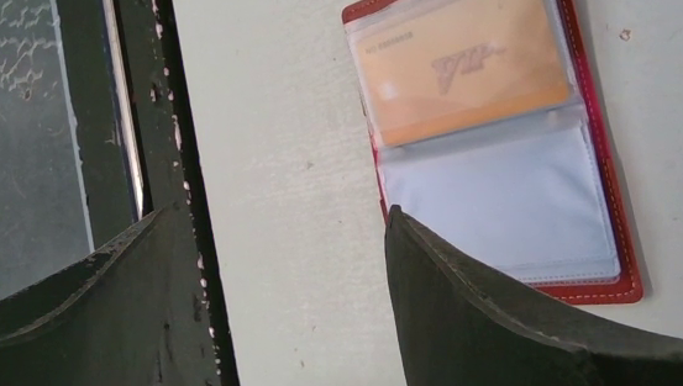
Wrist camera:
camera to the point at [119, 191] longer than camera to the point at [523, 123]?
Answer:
Yes
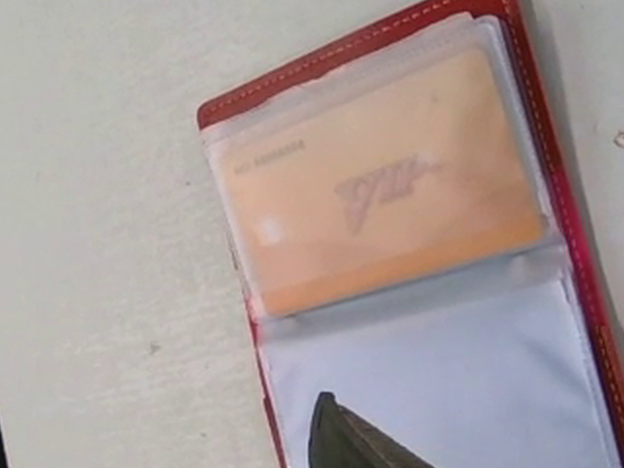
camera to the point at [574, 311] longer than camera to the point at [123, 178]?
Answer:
No
